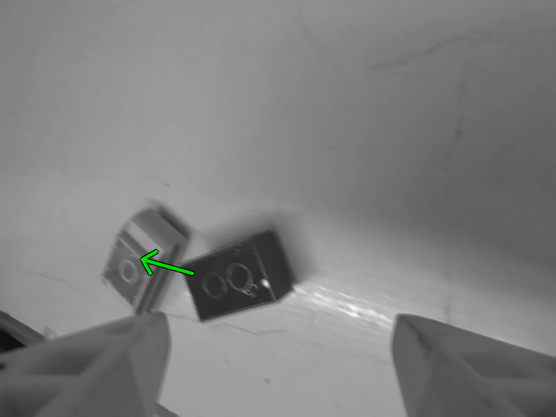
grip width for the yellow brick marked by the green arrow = 3.7 cm
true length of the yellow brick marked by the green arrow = 5.7 cm
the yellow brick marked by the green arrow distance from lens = 18.6 cm
